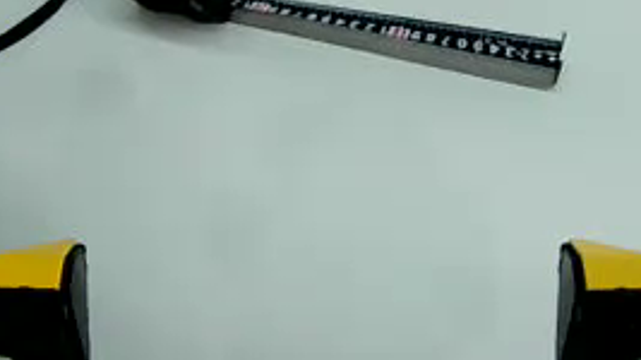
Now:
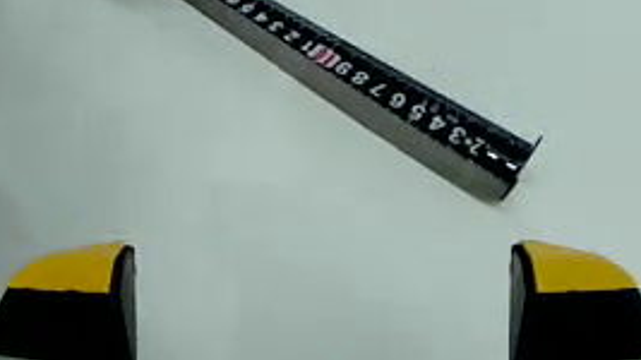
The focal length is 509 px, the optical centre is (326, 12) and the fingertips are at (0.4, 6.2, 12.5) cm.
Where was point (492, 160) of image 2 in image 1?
[539, 59]
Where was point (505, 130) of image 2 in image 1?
[539, 39]
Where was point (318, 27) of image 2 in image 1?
[385, 15]
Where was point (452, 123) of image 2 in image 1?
[503, 46]
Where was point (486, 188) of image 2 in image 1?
[540, 80]
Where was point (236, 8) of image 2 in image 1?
[318, 22]
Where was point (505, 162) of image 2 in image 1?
[548, 57]
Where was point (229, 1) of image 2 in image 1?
[309, 19]
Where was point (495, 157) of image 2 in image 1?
[540, 56]
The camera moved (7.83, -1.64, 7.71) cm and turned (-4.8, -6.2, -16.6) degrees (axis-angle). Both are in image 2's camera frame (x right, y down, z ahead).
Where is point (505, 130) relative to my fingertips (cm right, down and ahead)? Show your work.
Match in image 1: (539, 39)
Lens distortion: too large to triangulate
Depth by eye ≈ 20.0 cm
Right of the camera ≈ 7.5 cm
Down from the camera ≈ 5.0 cm
From the fingertips = (right, down, depth) - fingertips = (7.5, 5.0, 20.0) - (0.4, 6.2, 12.5) = (7.1, -1.2, 7.5) cm
Between the fingers? no
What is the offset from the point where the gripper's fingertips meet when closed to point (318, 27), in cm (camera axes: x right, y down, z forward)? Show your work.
Match in image 1: (385, 15)
Lens distortion: small
Corrected for the turn = (385, 15) rotated by (4.8, 6.2, 16.6) degrees = (444, -2)
Shift in x = 444 - 318 = 126 px
Pixels from centre = 444 - 326 = 118 px
Depth = (focal length · move right - pixels from centre · move ahead) / shift = (509 · 7.83 - 118 · 7.71) / 126 = (3985.47 - 909.78) / 126 = 3075.69 / 126 = 24.4 cm
Right of the camera = (x - centre x) · depth / focal length = (318 - 326) · 24.4 / 509 = -0.4 cm
Down from the camera = (y - centre y) · depth / focal length = (27 - 12) · 24.4 / 509 = 0.7 cm
From the fingertips = (right, down, depth) - fingertips = (-0.4, 0.7, 24.4) - (0.4, 6.2, 12.5) = (-0.8, -5.5, 11.9) cm
Between the fingers? no
